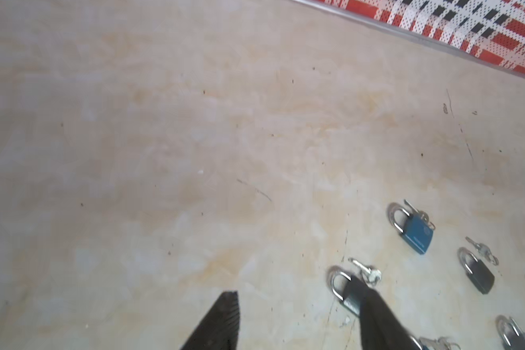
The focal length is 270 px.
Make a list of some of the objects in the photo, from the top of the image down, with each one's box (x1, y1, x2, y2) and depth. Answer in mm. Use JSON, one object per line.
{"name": "blue padlock", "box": [387, 200, 435, 254], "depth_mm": 354}
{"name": "black padlock", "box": [458, 247, 495, 294], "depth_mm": 369}
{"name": "silver key", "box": [349, 258, 381, 287], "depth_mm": 323}

